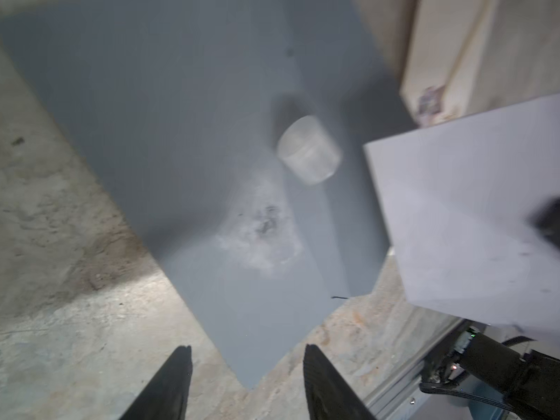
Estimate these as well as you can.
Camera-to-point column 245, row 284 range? Roughly 14.7 centimetres.
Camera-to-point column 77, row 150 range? Roughly 8.4 centimetres.
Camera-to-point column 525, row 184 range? Roughly 10.8 centimetres.
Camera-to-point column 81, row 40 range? Roughly 7.9 centimetres.
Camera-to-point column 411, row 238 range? Roughly 14.5 centimetres.
